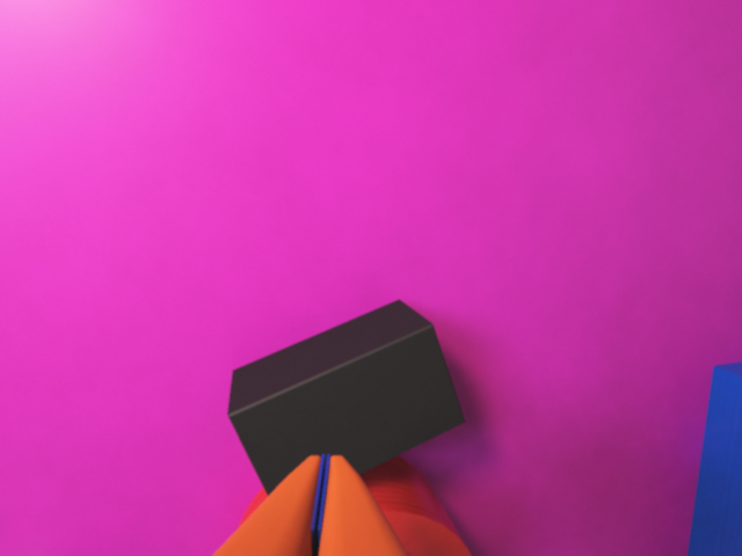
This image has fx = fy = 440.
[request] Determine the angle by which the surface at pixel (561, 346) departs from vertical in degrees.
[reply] 90°
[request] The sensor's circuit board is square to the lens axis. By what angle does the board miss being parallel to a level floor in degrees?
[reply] 18°
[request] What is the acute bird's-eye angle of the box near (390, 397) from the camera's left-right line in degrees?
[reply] 20°
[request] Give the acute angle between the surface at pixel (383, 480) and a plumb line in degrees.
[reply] 0°
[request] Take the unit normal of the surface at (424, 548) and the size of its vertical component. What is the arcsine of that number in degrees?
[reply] 90°
